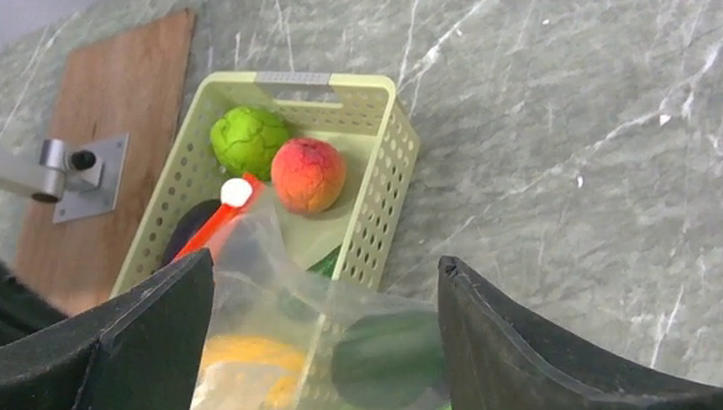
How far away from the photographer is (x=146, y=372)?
3.91 inches

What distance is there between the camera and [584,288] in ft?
1.328

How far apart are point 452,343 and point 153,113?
617 millimetres

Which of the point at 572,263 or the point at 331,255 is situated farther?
the point at 331,255

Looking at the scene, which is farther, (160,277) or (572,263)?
(572,263)

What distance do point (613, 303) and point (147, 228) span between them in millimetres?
381

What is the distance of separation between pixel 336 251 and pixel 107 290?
0.901 feet

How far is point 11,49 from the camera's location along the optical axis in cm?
90.0

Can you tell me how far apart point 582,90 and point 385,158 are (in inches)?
6.62

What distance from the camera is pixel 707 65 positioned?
0.424 metres

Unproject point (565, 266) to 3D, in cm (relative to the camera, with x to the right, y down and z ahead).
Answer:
(14.6, 4.4, 41.6)

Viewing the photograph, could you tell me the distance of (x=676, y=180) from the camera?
0.405 m

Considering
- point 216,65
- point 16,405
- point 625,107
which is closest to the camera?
point 16,405

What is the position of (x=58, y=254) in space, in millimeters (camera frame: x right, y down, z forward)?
(-347, 57, 645)

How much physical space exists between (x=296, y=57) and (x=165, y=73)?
0.600 ft

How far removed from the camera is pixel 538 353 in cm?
8.3

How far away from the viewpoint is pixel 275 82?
49.1 cm

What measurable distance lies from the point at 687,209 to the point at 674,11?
165mm

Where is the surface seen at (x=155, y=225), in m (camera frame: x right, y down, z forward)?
(-0.186, 0.018, 0.512)

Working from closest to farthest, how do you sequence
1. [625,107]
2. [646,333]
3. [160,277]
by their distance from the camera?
1. [160,277]
2. [646,333]
3. [625,107]

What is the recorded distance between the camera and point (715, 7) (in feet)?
1.434

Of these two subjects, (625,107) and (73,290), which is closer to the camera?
(625,107)

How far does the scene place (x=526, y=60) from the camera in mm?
489
